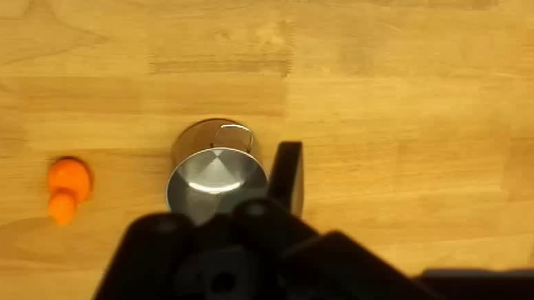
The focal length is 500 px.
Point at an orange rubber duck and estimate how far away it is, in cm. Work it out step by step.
Pixel: (69, 182)
Edges: (69, 156), (69, 222)
Size in the image = 222 − 156 = 66 px
Actual size ≈ 6.4 cm
Depth = focal length × actual size / size in the image = 500 × 6.4 / 66 = 48.5 cm
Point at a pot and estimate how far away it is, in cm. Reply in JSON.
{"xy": [214, 175], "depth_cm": 51.7}
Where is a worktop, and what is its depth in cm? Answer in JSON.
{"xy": [395, 83], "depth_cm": 53.6}
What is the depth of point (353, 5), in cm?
48.8
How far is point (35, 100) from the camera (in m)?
0.46
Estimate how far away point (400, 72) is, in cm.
53.2
